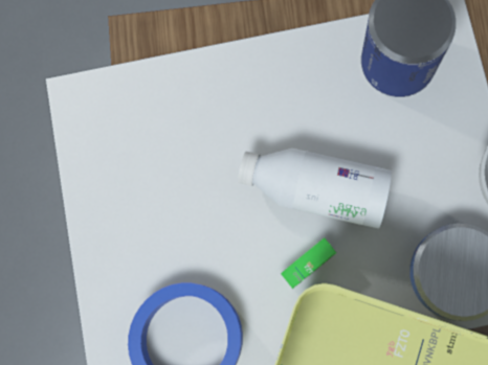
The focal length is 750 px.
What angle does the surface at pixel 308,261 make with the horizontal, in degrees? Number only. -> 0
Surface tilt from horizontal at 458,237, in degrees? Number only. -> 0
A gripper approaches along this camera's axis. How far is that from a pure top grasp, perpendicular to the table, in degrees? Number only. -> 11
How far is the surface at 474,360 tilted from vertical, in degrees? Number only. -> 90
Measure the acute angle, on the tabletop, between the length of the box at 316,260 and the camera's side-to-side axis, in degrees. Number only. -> 38
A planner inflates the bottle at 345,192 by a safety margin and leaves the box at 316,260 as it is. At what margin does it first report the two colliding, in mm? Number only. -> 19
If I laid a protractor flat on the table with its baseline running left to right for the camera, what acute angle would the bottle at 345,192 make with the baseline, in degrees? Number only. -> 14
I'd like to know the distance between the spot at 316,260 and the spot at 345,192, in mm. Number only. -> 71
